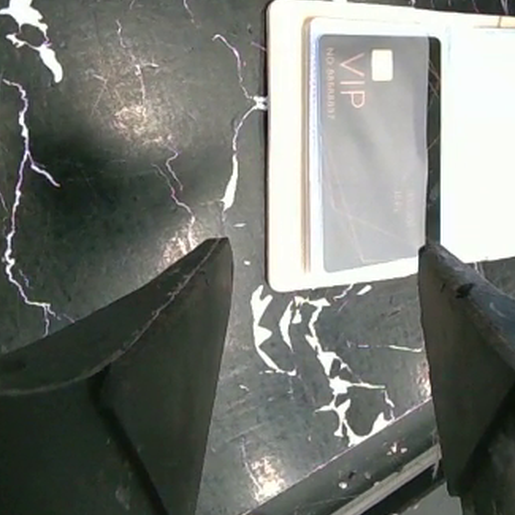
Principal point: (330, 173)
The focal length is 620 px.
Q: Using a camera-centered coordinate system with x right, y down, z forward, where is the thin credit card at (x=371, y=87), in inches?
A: 0.6, -1.2, 8.9
